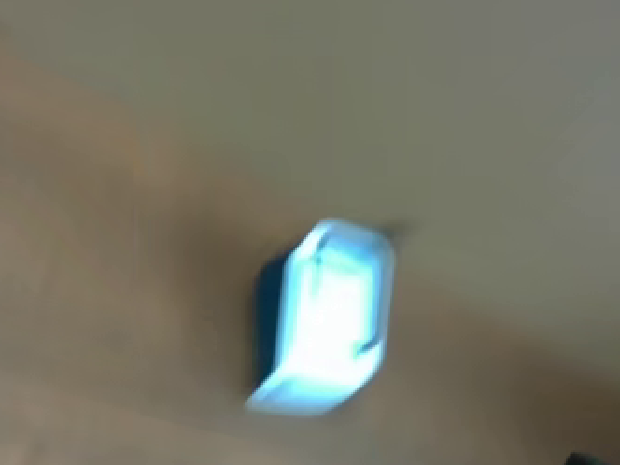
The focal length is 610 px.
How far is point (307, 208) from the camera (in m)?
0.56
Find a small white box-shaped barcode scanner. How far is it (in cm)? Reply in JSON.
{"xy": [325, 316], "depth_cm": 42.9}
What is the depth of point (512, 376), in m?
0.64
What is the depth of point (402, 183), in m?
0.55
